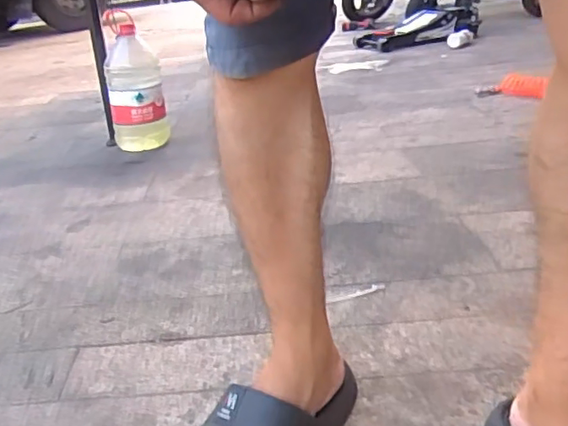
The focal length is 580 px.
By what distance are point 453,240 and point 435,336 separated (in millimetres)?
244

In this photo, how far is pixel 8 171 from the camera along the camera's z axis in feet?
4.801

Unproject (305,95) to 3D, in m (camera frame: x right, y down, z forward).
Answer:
(0.017, -0.103, 0.505)

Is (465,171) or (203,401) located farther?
(465,171)

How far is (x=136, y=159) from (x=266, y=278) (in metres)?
1.044

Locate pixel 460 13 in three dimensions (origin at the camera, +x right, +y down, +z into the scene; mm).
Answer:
(793, -913, 2646)

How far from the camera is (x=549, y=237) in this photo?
0.489 metres

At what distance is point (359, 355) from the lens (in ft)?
2.423

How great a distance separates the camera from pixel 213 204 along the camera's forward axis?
45.80 inches

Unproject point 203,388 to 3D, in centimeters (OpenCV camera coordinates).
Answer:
(-9.5, 20.0, 69.3)

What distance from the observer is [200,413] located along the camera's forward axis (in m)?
0.659

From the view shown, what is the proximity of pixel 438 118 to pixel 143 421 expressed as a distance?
1171 millimetres

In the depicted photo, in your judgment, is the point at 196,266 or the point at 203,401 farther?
the point at 196,266

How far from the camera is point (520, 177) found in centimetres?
120.6

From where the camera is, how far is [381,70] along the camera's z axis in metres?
2.171

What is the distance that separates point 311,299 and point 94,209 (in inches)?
29.59

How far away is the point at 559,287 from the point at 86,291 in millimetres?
662

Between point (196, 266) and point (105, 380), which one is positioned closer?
point (105, 380)

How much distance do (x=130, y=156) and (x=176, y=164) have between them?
202 millimetres

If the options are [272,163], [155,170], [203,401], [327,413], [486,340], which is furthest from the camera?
[155,170]

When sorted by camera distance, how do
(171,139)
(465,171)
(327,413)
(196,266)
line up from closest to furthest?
(327,413), (196,266), (465,171), (171,139)

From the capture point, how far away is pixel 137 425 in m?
0.641

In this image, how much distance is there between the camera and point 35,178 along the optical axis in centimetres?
141.3
